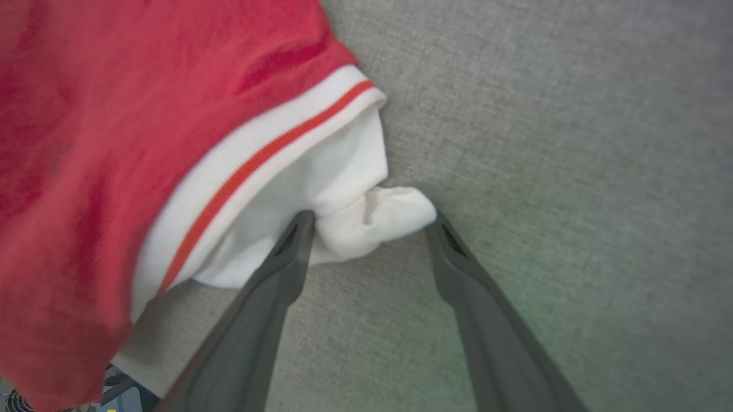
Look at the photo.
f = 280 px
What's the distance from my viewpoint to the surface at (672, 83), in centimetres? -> Somewhere near 8.3 cm.
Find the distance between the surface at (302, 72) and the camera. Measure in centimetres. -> Maybe 9.0 cm.
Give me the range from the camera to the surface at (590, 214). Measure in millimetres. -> Approximately 89 mm.
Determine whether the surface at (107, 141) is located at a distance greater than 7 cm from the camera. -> Yes.
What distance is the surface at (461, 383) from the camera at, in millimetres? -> About 101 mm from the camera.
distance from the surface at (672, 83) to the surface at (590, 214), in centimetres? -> 4.9 cm
